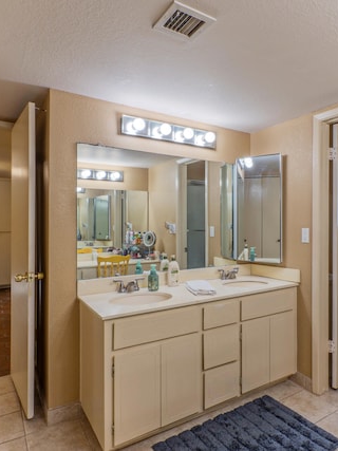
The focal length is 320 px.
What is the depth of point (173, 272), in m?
2.516
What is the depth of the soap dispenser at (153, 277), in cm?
233.4
